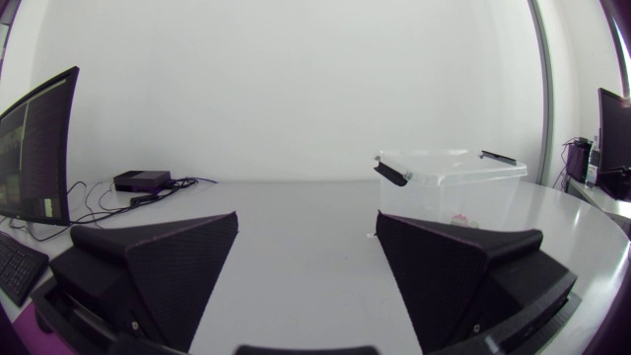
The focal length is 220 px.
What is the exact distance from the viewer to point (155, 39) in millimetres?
681

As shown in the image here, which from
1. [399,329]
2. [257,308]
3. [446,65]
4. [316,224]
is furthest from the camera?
[446,65]

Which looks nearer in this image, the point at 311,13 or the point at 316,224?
the point at 316,224

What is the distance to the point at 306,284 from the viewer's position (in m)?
0.30

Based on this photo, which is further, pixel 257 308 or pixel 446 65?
pixel 446 65

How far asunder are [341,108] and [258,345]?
2.352 feet

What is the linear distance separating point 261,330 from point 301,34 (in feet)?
2.69

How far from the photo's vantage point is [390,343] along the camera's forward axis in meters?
0.18

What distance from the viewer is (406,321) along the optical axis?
0.686 feet

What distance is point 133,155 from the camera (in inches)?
30.74

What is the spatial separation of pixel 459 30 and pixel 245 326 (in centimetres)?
117.7

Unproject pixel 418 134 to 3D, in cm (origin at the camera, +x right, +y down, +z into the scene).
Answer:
(43.2, -10.1, 78.1)

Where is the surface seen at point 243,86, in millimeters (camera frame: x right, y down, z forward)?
(-224, -264, 739)

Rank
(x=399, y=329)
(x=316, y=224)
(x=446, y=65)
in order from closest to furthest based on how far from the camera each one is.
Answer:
1. (x=399, y=329)
2. (x=316, y=224)
3. (x=446, y=65)

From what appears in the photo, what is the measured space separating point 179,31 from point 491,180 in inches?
41.34

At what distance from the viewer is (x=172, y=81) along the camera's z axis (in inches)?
28.53

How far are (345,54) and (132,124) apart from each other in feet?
3.03

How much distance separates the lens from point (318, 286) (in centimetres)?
29.8

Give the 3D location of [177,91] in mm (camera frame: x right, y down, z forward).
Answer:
(-496, -269, 734)

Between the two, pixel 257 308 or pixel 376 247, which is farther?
pixel 376 247

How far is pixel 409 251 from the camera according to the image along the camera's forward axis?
82mm

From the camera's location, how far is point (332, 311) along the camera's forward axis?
247 mm

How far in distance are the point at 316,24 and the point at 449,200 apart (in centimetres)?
71.4
